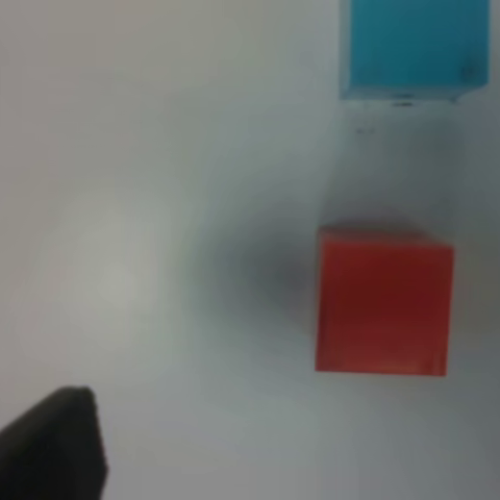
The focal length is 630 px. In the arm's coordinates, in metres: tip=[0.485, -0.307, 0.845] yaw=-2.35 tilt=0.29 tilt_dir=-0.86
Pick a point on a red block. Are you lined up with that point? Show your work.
Red block: at (384, 302)
Going straight down, the gripper lands at: (323, 340)
Gap right in the picture ≈ 0.018 m
Gap up in the picture ≈ 0.010 m
Picture right, in the arm's axes = (cos(yaw), sin(yaw)) = (cos(-2.35), sin(-2.35)) = (-0.703, -0.711)
Picture up, in the arm's axes = (-sin(yaw), cos(yaw)) = (0.711, -0.703)
Move = gap right * picture right + gap up * picture up = 0.018 * (-0.703, -0.711) + 0.010 * (0.711, -0.703) = (-0.006, -0.020) m
Target = tip + move = (0.485, -0.307) + (-0.006, -0.020) = (0.479, -0.327) m
Length of the move = sqrt((-0.006)^2 + (-0.020)^2) = 0.021 m
Lined up (within 0.02 m)? 0.021 >= 0.02, so no
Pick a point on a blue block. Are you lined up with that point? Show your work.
Blue block: at (414, 47)
Going straight down, the gripper lands at: (323, 340)
Gap right in the picture ≈ 0.025 m
Gap up in the picture ≈ 0.080 m
Picture right, in the arm's axes = (cos(yaw), sin(yaw)) = (cos(-2.35), sin(-2.35)) = (-0.703, -0.711)
Picture up, in the arm's axes = (-sin(yaw), cos(yaw)) = (0.711, -0.703)
Move = gap right * picture right + gap up * picture up = 0.025 * (-0.703, -0.711) + 0.080 * (0.711, -0.703) = (0.039, -0.074) m
Target = tip + move = (0.485, -0.307) + (0.039, -0.074) = (0.524, -0.381) m
Length of the move = sqrt(0.039^2 + (-0.074)^2) = 0.084 m
Lined up (within 0.02 m)? 0.084 >= 0.02, so no
